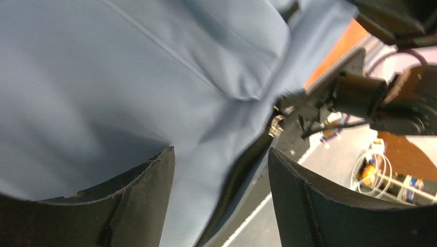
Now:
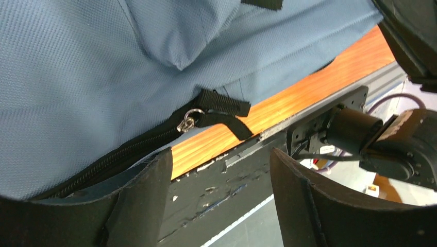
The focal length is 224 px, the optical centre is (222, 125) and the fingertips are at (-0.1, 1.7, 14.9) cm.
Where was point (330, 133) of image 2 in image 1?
[336, 101]
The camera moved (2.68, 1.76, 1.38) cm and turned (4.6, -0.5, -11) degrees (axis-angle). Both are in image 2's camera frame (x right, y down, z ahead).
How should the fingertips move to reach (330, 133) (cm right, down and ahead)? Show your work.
In image 1: (336, 101)
Lens distortion: small
Corrected for the turn = (336, 101) rotated by (-4.6, 0.5, 11) degrees = (339, 141)
Disparity in x = 339 − 330 = 9 px, too small to triangulate
Depth by eye ≈ 33.0 cm
Right of the camera = (x − centre x) × depth / focal length = (330 − 222) × 33.0 / 224 = 15.9 cm
Down from the camera = (y − centre y) × depth / focal length = (133 − 125) × 33.0 / 224 = 1.2 cm
From the fingertips = (right, down, depth) − fingertips = (15.9, 1.2, 33.0) − (-0.1, 1.7, 14.9) = (16.0, -0.5, 18.1) cm
Would closing now pinch that exact spot? no
